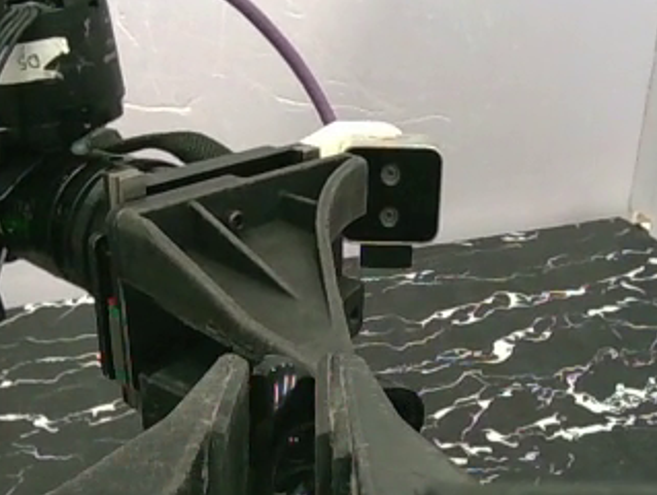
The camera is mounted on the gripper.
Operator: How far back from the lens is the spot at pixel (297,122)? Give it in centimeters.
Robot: about 70.7 cm
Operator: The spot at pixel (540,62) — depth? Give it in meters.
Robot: about 0.756 m
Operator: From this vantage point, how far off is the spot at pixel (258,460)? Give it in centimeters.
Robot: about 14.1 cm
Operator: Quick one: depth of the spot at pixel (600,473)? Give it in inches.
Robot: about 18.9 in
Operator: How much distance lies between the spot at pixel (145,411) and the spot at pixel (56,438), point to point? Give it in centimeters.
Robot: about 29.4 cm
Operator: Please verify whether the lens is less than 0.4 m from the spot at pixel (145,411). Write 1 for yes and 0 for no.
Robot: 1
